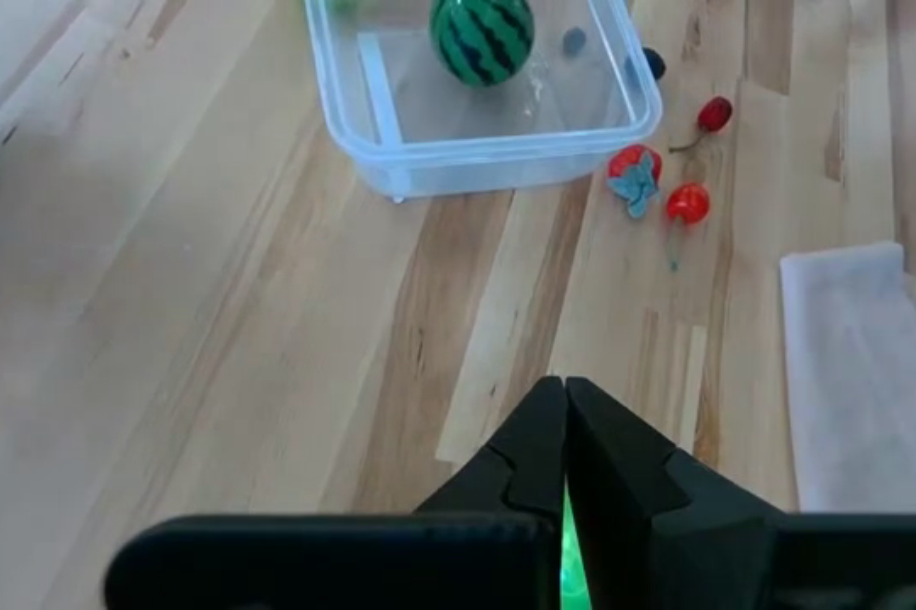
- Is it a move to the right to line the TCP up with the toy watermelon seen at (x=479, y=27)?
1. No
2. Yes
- 1
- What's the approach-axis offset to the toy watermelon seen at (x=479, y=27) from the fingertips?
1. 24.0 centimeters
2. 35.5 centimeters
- 1
